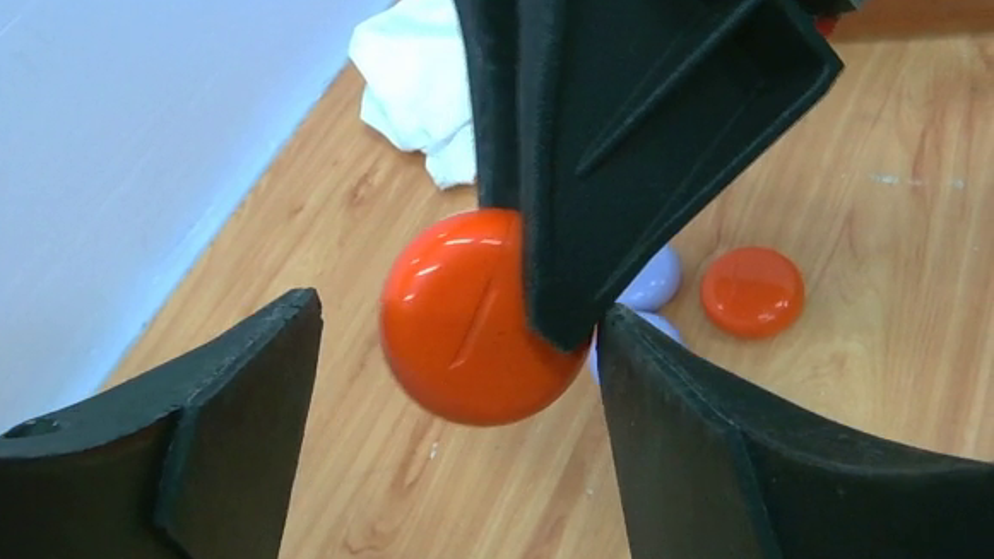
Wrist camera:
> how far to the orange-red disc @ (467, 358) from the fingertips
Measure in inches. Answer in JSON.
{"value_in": 0.5}
